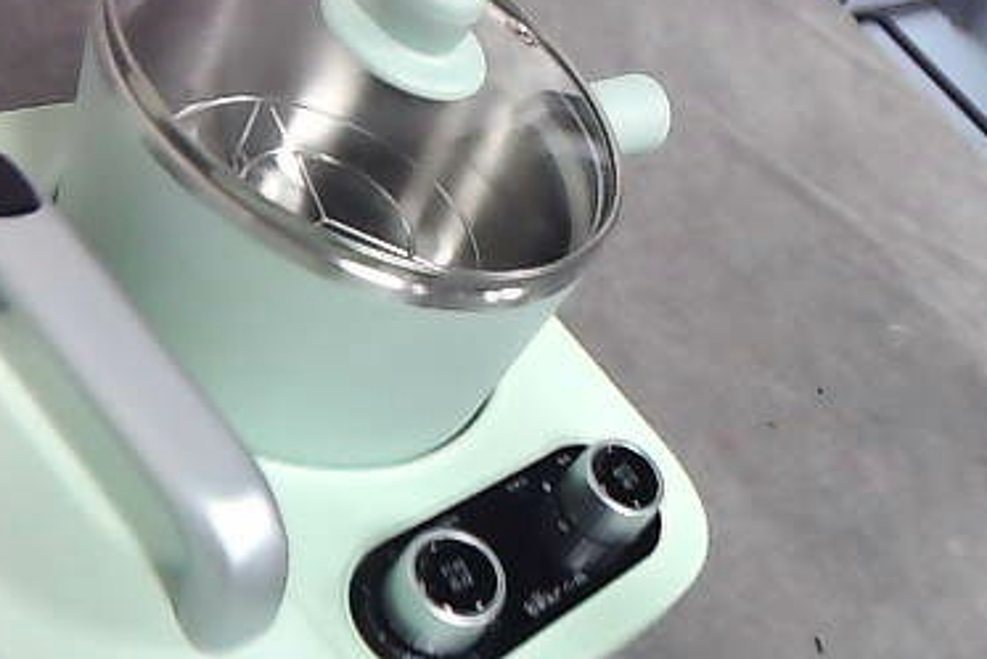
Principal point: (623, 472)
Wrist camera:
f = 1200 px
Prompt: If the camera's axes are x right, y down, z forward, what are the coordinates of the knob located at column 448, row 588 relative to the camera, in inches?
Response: -2.0, 1.3, 13.8

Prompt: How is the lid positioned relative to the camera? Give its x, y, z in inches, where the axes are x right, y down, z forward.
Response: -4.4, -5.8, 16.0

